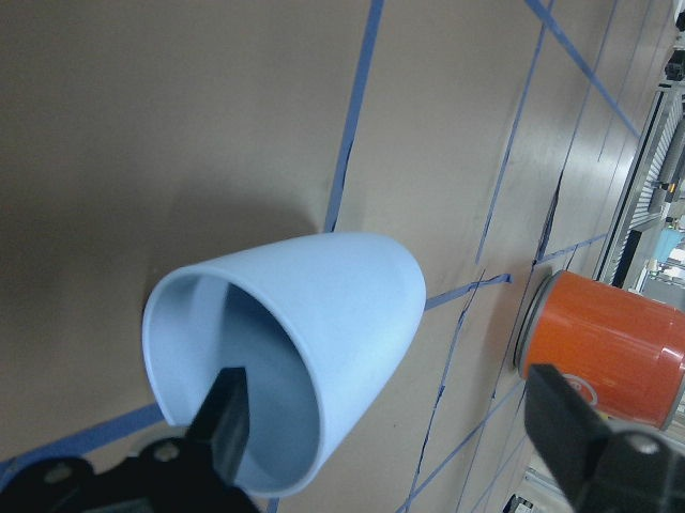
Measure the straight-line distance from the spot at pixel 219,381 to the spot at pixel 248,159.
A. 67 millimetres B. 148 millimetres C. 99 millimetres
C
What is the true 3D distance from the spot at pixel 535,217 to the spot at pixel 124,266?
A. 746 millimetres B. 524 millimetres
B
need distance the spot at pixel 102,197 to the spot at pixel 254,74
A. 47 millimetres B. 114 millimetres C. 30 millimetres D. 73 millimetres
D
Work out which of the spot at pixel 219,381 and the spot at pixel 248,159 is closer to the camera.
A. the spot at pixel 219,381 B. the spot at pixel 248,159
A
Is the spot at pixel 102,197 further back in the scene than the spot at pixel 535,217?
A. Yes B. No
B
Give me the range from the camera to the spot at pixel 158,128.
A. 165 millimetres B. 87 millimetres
A
